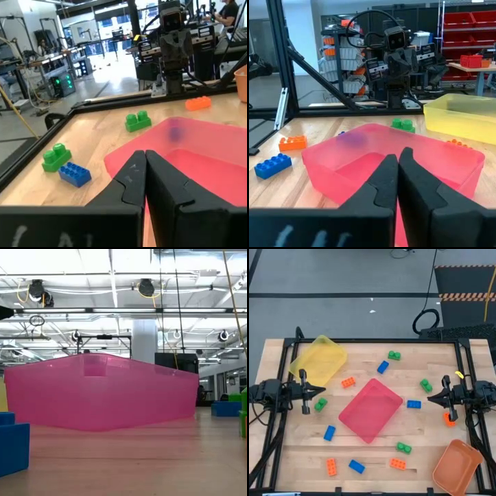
Can you confirm the pink tray at pixel (232, 158) lies to the right of the end effector? Format: JSON
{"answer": true}

Moving forward 190 mm along where it's aimed, does the hand stay short of the pink tray at pixel (232, 158)? Format: JSON
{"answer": true}

